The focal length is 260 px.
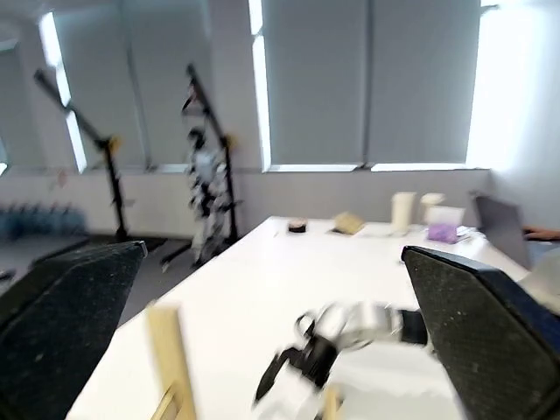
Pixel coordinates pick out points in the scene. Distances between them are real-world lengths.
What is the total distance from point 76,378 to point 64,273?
0.026m

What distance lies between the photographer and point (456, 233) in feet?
3.625

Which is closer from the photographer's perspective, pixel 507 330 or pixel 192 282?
pixel 507 330

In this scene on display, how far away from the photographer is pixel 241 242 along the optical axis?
114.4cm

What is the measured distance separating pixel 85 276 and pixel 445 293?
9.5cm

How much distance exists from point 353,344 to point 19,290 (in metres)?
0.431

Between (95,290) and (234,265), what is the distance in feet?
2.875

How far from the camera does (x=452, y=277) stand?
0.231 ft

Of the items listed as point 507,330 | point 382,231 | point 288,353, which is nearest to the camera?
point 507,330

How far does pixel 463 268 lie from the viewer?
67 mm

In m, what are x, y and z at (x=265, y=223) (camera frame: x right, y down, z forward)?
(-0.077, -0.029, 1.411)

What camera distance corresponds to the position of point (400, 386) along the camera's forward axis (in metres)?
0.465

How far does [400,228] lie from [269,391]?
1.057 meters

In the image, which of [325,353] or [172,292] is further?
[172,292]

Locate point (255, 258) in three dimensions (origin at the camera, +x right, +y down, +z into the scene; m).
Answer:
(-0.093, 0.110, 0.986)

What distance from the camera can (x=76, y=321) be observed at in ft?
0.212

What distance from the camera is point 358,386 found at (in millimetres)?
464

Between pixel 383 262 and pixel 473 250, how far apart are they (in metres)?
0.399

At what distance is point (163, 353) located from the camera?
0.982ft

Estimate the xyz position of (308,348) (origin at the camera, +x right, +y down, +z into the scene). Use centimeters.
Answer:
(4.3, 17.8, 39.6)

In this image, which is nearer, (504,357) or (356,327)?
(504,357)

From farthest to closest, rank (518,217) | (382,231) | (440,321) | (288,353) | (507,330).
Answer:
(382,231) > (518,217) > (288,353) > (440,321) > (507,330)

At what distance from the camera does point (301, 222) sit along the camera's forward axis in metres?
1.268
